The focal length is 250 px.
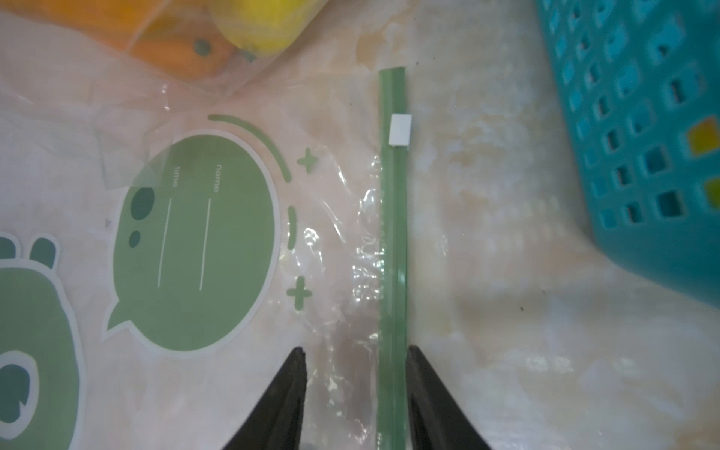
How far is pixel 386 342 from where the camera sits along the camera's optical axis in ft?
0.36

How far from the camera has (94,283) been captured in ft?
0.47

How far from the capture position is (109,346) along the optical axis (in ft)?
0.44

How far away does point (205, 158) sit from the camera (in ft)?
0.46

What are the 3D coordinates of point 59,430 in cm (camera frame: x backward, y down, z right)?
(-13.3, 10.4, -15.7)

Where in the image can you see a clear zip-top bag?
(195,241)

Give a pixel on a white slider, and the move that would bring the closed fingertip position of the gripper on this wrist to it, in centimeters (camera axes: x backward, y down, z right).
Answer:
[400,129], offset (-2.4, -9.0, 2.1)

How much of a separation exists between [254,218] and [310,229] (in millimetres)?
31

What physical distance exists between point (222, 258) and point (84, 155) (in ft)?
0.39

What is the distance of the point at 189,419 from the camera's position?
4.78 inches

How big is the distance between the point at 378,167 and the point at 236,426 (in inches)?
5.17

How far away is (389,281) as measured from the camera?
0.370 ft

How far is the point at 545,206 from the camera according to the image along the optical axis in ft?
0.35

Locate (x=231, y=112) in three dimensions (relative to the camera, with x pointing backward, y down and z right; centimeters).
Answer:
(-14.1, -5.6, -7.0)

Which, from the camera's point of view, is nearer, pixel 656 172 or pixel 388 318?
pixel 656 172

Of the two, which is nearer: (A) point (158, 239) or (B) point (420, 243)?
(B) point (420, 243)

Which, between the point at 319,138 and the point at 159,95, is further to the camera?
the point at 159,95

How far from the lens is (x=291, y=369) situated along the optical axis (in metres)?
0.08

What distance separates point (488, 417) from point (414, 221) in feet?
0.26
